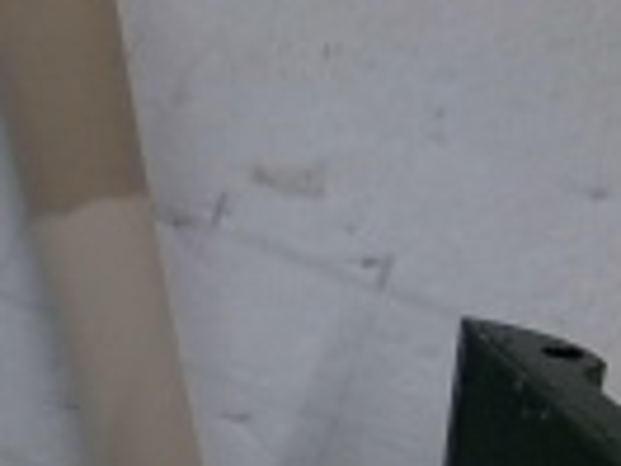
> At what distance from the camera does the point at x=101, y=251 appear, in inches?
5.4in
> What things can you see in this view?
Marked whitish surface, beige-brown strip, dark gripper part
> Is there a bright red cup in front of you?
No, there isn't.
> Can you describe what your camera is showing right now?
A blurry close view of a scuffed, whitish surface with a long two-toned beige and brown strip on the left and a dark gripper part at the lower right.
